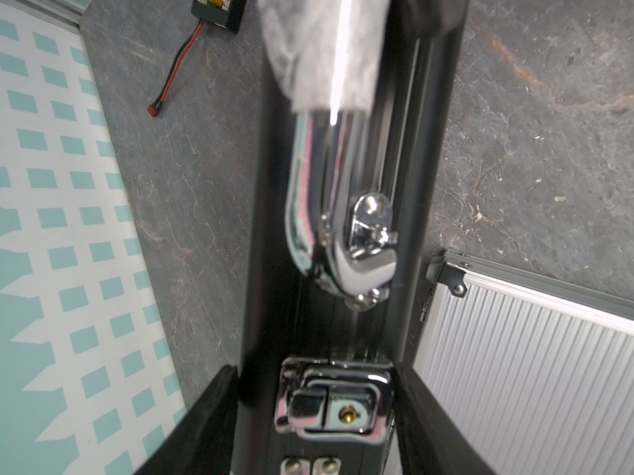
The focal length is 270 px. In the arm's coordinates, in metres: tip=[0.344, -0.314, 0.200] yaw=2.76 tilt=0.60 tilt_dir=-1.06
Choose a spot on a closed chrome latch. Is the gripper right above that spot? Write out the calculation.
Closed chrome latch: at (333, 405)
Spot straight below the gripper: (317, 380)
Offset right in the picture ≈ 0.013 m
Offset up in the picture ≈ 0.005 m (as if seen from straight overhead; perspective puts the point's pixel below the landing spot)
Picture right, in the arm's axes = (cos(yaw), sin(yaw)) = (cos(2.76), sin(2.76)) = (-0.928, 0.372)
Picture up, in the arm's axes = (-sin(yaw), cos(yaw)) = (-0.372, -0.928)
Move = offset right × picture right + offset up × picture up = 0.013 × (-0.928, 0.372) + 0.005 × (-0.372, -0.928) = (-0.014, 0.000) m
Goal = tip + move = (0.344, -0.314) + (-0.014, 0.000) = (0.330, -0.314) m
Distance to move = √((-0.014)² + 0.000²) = 0.014 m
Lined up (within 0.02 m)? 0.014 < 0.02, so yes
